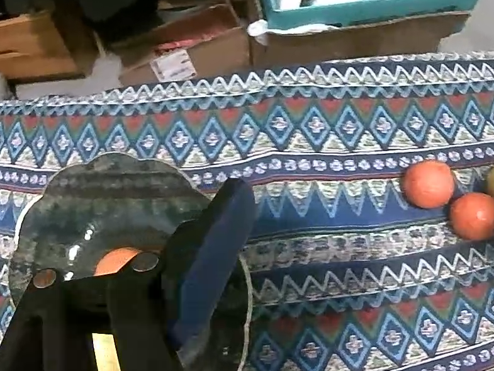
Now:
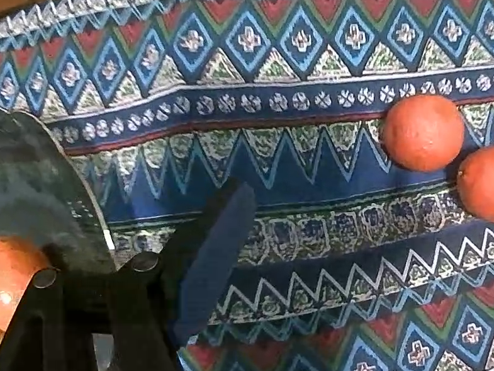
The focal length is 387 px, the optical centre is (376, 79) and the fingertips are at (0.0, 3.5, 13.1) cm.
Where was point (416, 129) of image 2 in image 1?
[423, 183]
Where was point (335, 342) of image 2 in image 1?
[373, 316]
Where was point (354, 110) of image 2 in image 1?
[384, 171]
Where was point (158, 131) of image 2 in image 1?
[257, 180]
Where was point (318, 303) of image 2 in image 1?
[363, 289]
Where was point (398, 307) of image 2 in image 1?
[414, 296]
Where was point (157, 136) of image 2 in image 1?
[256, 183]
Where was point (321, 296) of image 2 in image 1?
[365, 285]
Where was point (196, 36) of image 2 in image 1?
[281, 121]
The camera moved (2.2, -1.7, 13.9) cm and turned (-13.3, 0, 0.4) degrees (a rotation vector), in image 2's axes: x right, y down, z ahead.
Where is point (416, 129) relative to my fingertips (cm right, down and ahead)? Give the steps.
Match in image 1: (423, 183)
Lens distortion: small
With the camera's turn undone = (423, 183) rotated by (13.3, 0, -0.4) degrees = (422, 90)
Shift in y = 90 - 129 = -39 px
Pixels from centre = 90 - 79 = 11 px
Depth = (focal length × move down - pixels from centre × move ahead) / shift = (387 × (-1.7) - 11 × 13.9) / (-39) = (-657.9 - 152.9) / (-39) = -810.8 / (-39) = 20.8 cm
Right of the camera = (x - centre x) × depth / focal length = (416 - 376) × 20.8 / 387 = 2.1 cm
Down from the camera = (y - centre y) × depth / focal length = (129 - 79) × 20.8 / 387 = 2.7 cm
From the fingertips = (right, down, depth) - fingertips = (2.1, 2.7, 20.8) - (0.0, 3.5, 13.1) = (2.1, -0.8, 7.7) cm
Is that point where the fingertips would close? no
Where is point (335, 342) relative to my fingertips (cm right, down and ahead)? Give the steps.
Match in image 1: (373, 316)
Lens distortion: significant, but it mostly cancels in the depth
With the camera's turn undone = (373, 316) rotated by (13.3, 0, -0.4) degrees = (374, 206)
Shift in y = 206 - 342 = -136 px
Pixels from centre = 206 - 79 = 127 px
Depth = (focal length × move down - pixels from centre × move ahead) / shift = (387 × (-1.7) - 127 × 13.9) / (-136) = (-657.9 - 1765.3) / (-136) = -2423.2 / (-136) = 17.8 cm
Right of the camera ≈ -2.3 cm
Down from the camera ≈ 14.6 cm
From the fingertips = (right, down, depth) - fingertips = (-2.3, 14.6, 17.8) - (0.0, 3.5, 13.1) = (-2.3, 11.1, 4.7) cm
Is that point where the fingertips would close? no
